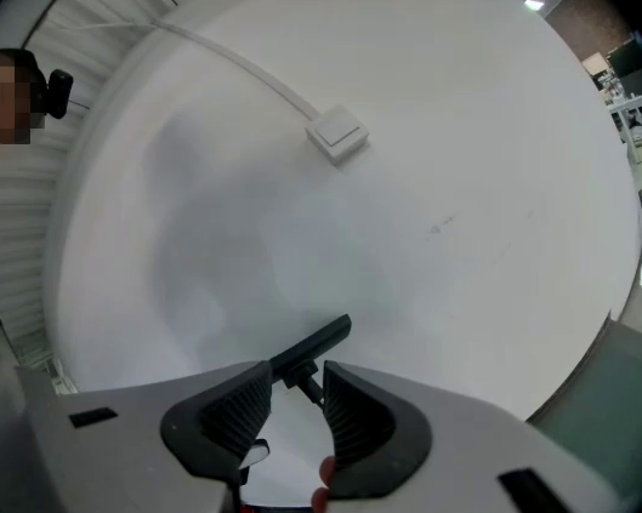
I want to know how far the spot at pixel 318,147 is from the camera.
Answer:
13.4 in
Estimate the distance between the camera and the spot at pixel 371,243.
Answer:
14.4 in
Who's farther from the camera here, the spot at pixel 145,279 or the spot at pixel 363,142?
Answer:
the spot at pixel 145,279
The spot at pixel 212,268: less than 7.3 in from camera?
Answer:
no
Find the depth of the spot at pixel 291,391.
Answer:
15.7 in
